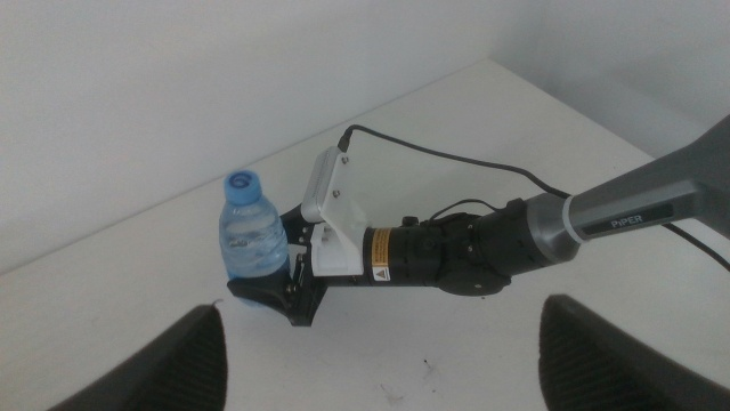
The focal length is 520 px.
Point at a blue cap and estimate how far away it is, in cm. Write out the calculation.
Location: (242, 186)
Opposite edges: (225, 191), (259, 184)
Apparent size = sqrt((259 - 225)^2 + (191 - 184)^2) = 35 px
Real size ≈ 2.9 cm
Distance = focal length * real size / apparent size = 520 * 2.9 / 35 = 43.1 cm
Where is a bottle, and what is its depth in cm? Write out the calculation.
Location: (254, 246)
Opposite edges: (219, 228), (279, 218)
Apparent size = sqrt((279 - 219)^2 + (228 - 218)^2) = 61 px
Real size ≈ 5.3 cm
Distance = focal length * real size / apparent size = 520 * 5.3 / 61 = 45.2 cm
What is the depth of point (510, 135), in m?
0.78
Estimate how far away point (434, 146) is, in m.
0.76
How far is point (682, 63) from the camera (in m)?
0.77
